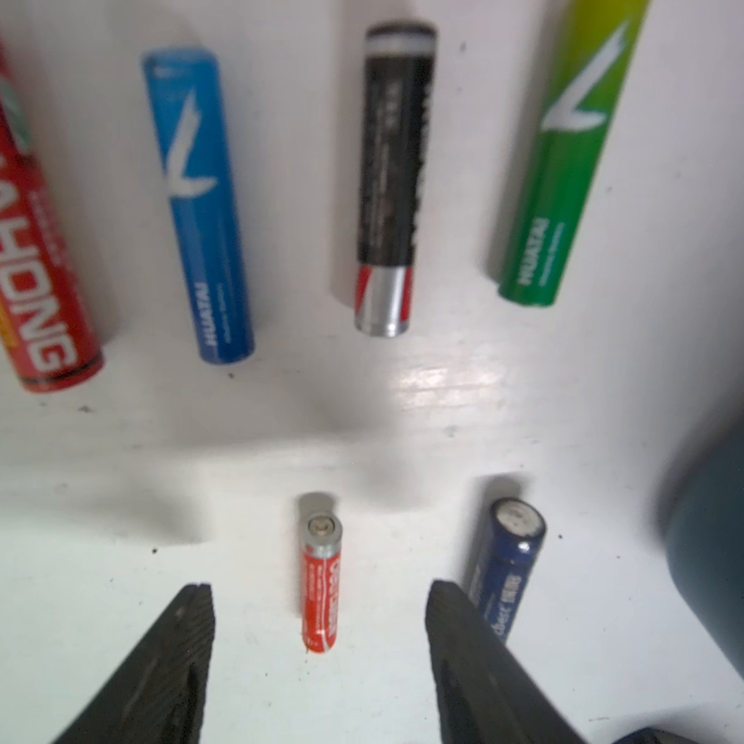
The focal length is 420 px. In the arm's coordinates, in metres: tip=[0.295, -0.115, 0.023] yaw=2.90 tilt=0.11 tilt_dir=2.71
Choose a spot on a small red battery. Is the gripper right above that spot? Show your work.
Small red battery: at (320, 565)
Going straight down, the gripper lands at: (322, 566)
Error right in the image: about 0.000 m
Error up in the image: about 0.001 m
Image right, in the arm's axes = (cos(yaw), sin(yaw)) = (cos(2.90), sin(2.90)) = (-0.971, 0.239)
Image up, in the arm's axes = (-sin(yaw), cos(yaw)) = (-0.239, -0.971)
Move = error right * image right + error up * image up = 0.000 * (-0.971, 0.239) + 0.001 * (-0.239, -0.971) = (0.000, -0.001) m
Goal = tip + move = (0.295, -0.115) + (0.000, -0.001) = (0.295, -0.116) m
Length of the move = sqrt(0.000^2 + (-0.001)^2) = 0.001 m
Lined up (within 0.02 m)? 0.001 < 0.02, so yes
